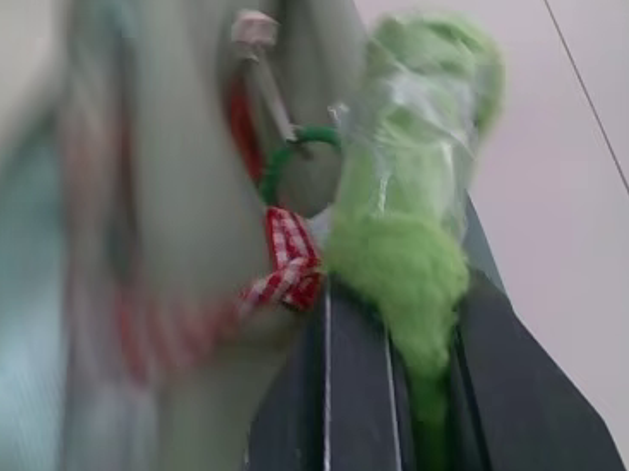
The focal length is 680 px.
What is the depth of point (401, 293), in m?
0.072
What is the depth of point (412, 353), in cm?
7.0
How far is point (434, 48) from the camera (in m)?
0.091
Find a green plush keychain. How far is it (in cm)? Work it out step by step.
Location: (427, 108)
Opposite edges: (324, 254), (468, 276)
Apparent span = sqrt((468 - 324)**2 + (276 - 254)**2) = 146 px
Actual span ~ 1.8 cm
Distance from the camera = focal length * actual span / apparent span = 680 * 1.8 / 146 = 8.4 cm
